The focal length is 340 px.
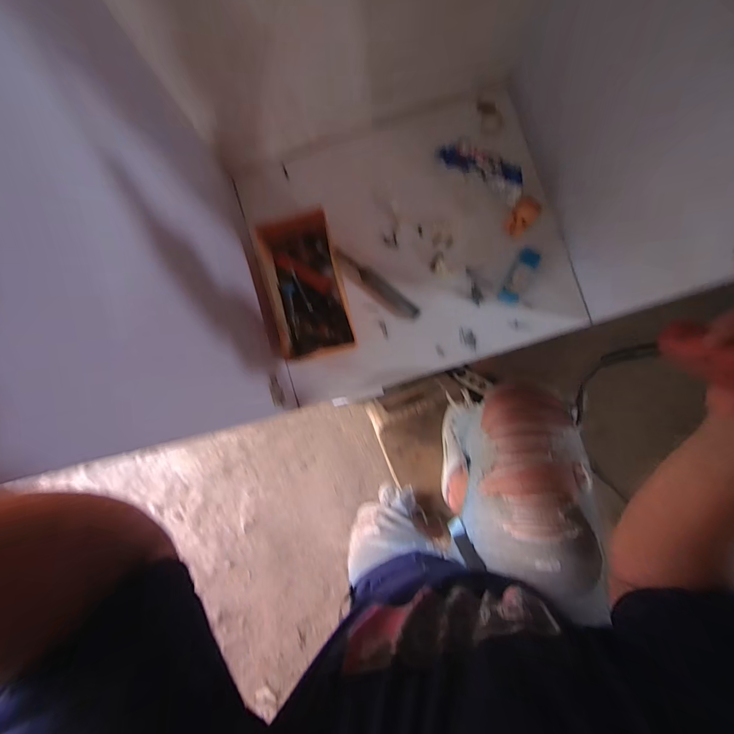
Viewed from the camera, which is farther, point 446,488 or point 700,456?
point 446,488

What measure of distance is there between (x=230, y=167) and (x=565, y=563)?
81.8 cm

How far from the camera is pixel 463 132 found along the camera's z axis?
622 millimetres

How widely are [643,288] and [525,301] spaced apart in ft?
0.544

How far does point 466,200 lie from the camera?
632mm

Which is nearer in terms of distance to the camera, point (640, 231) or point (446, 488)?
point (640, 231)

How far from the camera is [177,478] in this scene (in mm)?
1505

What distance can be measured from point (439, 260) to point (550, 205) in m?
0.230

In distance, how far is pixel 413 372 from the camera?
62.7 cm

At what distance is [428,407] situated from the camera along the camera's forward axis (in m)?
0.967

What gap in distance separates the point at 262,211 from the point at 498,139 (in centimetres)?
47.4

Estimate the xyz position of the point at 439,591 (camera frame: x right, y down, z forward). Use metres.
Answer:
(0.079, 0.244, 0.374)

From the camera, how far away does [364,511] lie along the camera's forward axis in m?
0.920

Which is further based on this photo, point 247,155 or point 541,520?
point 247,155

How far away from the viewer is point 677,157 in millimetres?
447

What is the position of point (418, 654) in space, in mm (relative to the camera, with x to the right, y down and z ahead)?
(43, 241, 288)

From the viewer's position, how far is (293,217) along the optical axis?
1.884 feet

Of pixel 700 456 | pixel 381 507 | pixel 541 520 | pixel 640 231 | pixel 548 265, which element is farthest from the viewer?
pixel 381 507

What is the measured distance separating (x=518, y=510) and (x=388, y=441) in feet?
1.645

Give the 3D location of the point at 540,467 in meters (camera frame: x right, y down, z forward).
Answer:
(0.226, 0.131, 0.447)

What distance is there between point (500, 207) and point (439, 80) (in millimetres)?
223

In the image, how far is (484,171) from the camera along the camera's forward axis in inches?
24.04

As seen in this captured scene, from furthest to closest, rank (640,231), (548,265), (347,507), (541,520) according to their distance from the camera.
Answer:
(347,507) → (548,265) → (640,231) → (541,520)
